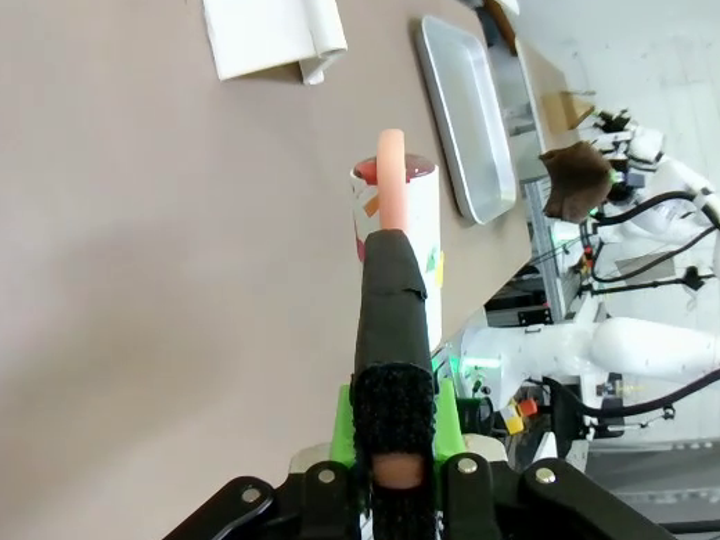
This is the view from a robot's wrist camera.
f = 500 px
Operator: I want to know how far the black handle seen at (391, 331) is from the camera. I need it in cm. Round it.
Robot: The depth is 13 cm.
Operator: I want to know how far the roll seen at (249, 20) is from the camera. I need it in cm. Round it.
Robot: The depth is 39 cm.
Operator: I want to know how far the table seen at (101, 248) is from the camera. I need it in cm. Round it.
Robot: The depth is 30 cm.
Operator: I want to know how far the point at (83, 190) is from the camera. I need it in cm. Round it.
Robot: The depth is 29 cm.
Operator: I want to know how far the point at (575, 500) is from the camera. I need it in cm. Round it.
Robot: The depth is 9 cm.
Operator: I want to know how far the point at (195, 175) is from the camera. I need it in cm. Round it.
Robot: The depth is 37 cm.
